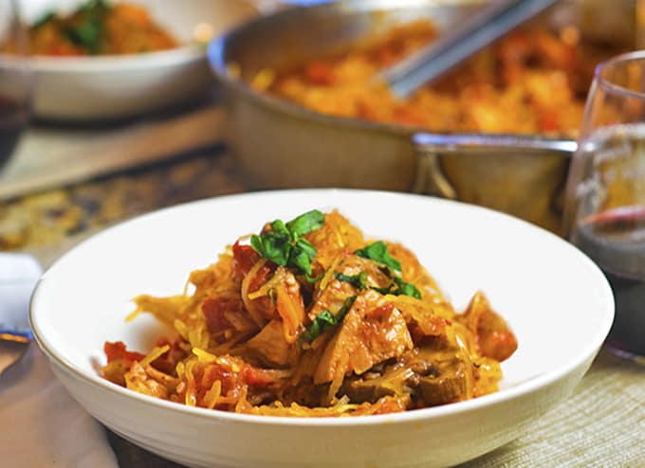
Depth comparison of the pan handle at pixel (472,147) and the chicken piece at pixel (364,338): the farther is the pan handle.
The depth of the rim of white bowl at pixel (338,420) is 51.1 cm.
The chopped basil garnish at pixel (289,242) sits 58.7 cm from the camera.
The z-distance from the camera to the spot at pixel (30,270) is 71.3 cm.
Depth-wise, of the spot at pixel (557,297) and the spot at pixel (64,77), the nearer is the spot at pixel (557,297).
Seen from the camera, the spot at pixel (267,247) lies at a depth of 58.1 cm.
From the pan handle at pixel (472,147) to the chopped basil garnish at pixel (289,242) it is 19.3 cm.
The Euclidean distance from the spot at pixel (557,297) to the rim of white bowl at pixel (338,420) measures 15.0 cm.
